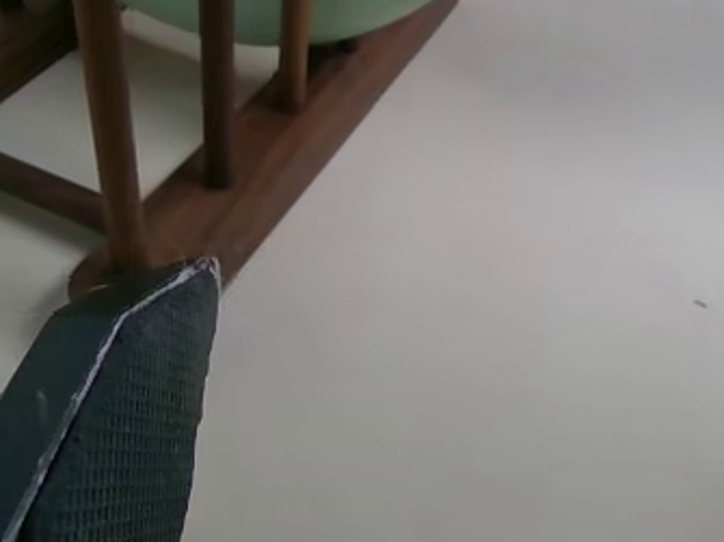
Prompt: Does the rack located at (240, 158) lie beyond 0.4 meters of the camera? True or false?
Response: false

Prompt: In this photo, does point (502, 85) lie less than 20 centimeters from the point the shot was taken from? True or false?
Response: false

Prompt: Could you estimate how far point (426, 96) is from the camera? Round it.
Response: That's 29 centimeters.

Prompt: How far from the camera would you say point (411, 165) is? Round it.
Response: The depth is 26 centimeters.

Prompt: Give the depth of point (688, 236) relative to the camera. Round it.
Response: It's roughly 25 centimeters from the lens.

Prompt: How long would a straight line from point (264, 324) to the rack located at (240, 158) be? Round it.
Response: Just about 5 centimeters.

